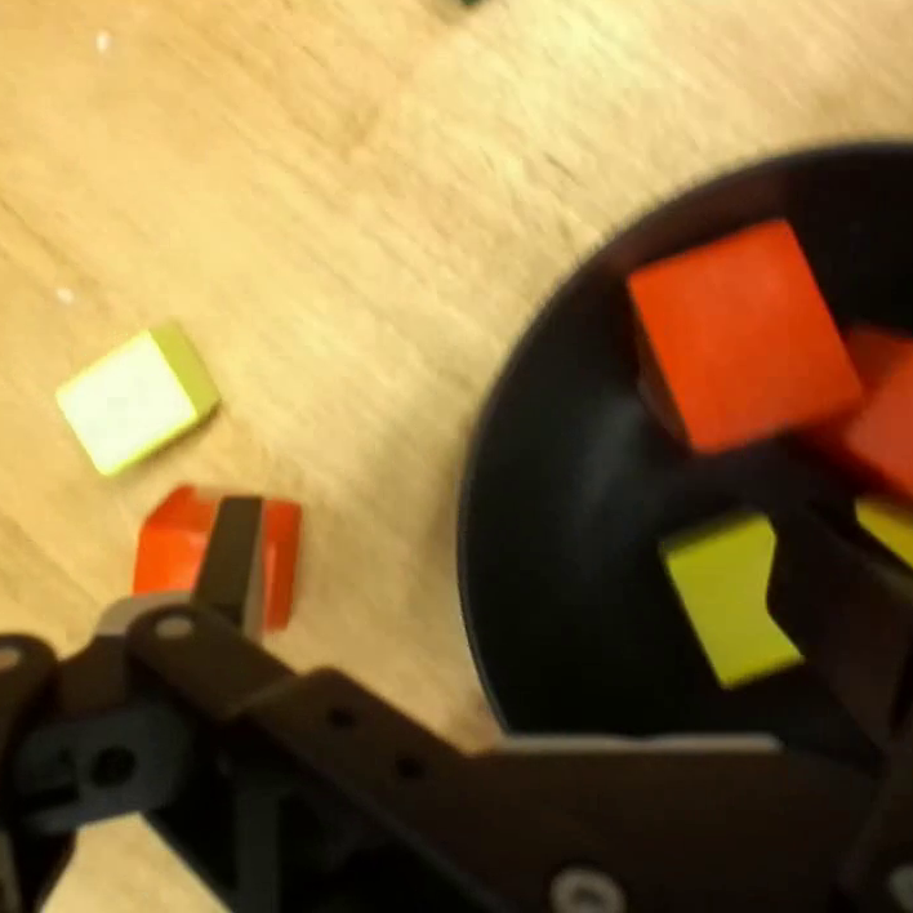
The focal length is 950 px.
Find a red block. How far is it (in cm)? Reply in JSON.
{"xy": [174, 547], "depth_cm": 26.1}
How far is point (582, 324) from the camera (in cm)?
23.7
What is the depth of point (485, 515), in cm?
22.7
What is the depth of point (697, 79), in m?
0.261
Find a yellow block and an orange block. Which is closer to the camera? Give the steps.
Yellow block: at (141, 400), depth: about 26.4 cm
Orange block: at (743, 326), depth: about 22.5 cm
Compare the depths: 22.5 < 26.4
Answer: orange block
